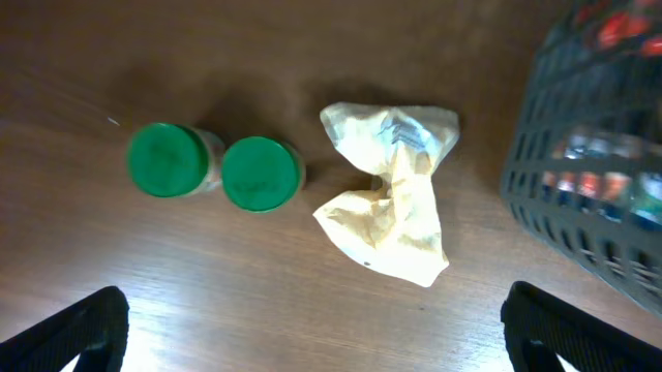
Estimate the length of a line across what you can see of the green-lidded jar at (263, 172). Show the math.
True size ≈ 6.4 cm
Opposite edges: (263, 137), (263, 212)
Size in the image = 212 - 137 = 75 px
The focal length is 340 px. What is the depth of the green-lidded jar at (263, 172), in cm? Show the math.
Distance from the camera = focal length * true size / size in the image = 340 * 6.4 / 75 = 29.0 cm
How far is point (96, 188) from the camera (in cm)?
38.7
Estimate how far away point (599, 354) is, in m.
0.063
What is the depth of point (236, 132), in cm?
37.4
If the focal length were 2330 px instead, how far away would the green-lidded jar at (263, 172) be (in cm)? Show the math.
Distance from the camera = focal length * true size / size in the image = 2330 * 6.4 / 75 = 198.8 cm
